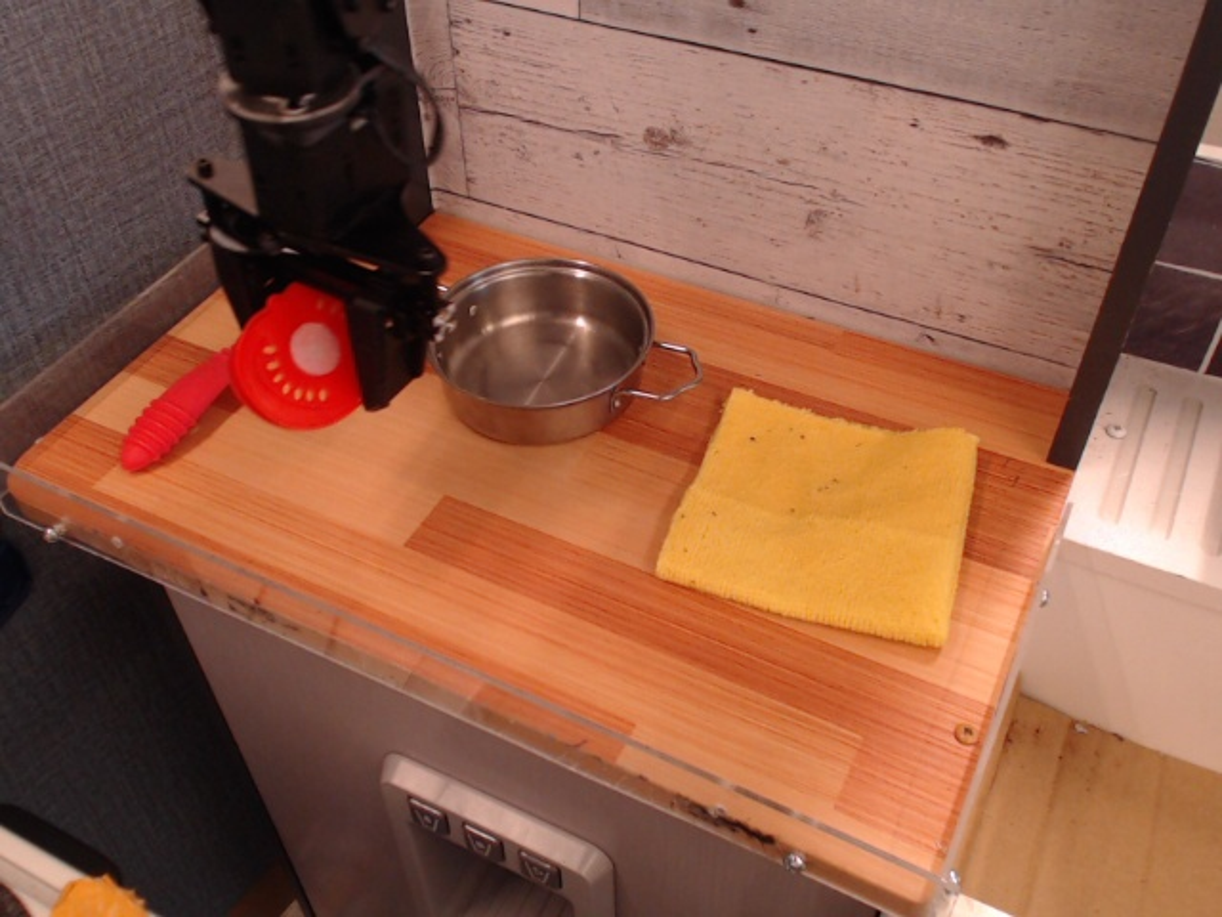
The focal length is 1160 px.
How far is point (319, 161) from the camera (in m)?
0.35
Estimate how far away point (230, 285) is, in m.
0.40
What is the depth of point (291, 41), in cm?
32.3
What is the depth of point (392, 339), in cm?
38.0
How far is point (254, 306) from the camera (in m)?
0.41
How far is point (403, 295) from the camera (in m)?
0.38
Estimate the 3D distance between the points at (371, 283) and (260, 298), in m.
0.05
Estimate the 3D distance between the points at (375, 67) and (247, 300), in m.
0.10
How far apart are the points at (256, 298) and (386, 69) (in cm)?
9.6
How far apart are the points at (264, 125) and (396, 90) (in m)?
0.05
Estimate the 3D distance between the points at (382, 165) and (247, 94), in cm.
5.1
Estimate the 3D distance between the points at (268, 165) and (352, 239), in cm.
3.3
